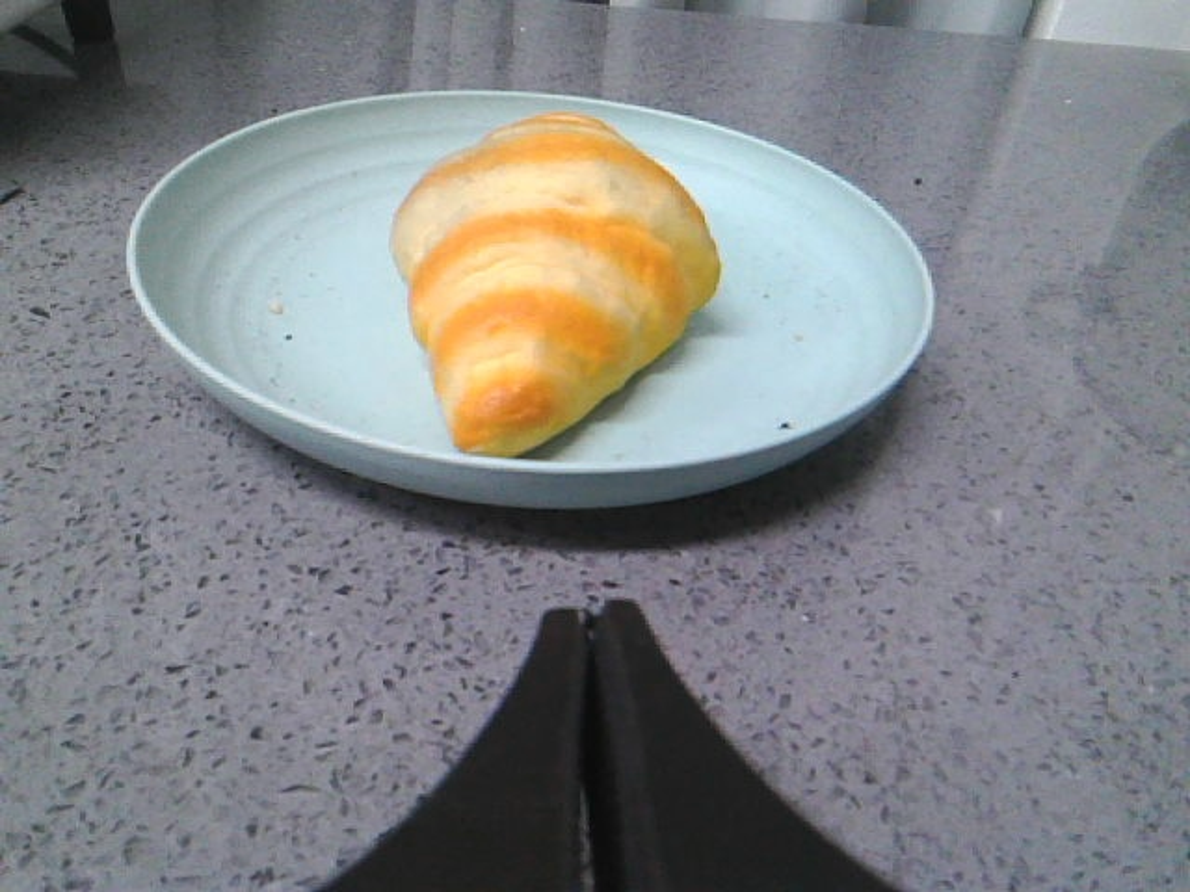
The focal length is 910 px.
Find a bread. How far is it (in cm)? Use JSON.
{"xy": [553, 270], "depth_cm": 20.2}
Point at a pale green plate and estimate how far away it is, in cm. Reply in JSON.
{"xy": [819, 354], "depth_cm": 24.7}
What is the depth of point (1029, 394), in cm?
25.0
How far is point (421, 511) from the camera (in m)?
0.191
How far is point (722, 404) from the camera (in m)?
0.228
